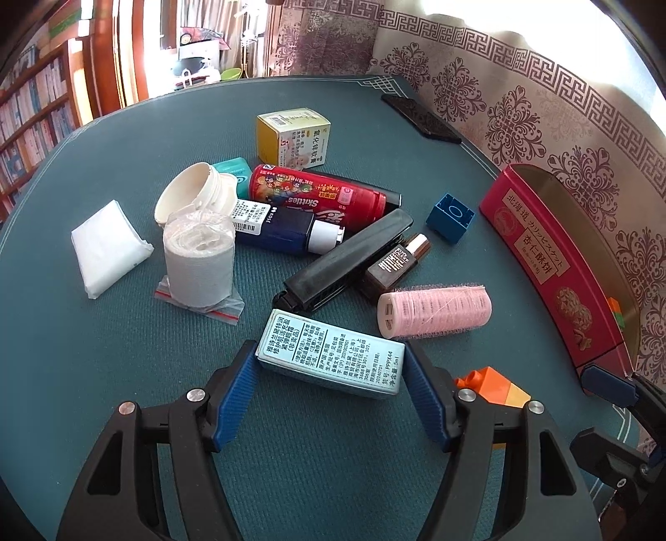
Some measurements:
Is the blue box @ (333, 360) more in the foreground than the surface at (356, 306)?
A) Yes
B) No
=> A
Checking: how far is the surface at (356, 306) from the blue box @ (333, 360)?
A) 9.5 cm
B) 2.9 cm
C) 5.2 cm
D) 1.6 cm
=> C
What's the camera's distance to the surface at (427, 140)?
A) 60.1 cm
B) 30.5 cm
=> B
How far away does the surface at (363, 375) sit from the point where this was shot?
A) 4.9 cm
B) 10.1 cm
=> B
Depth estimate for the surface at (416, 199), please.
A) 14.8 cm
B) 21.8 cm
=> B
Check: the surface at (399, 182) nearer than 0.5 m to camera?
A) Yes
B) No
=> A
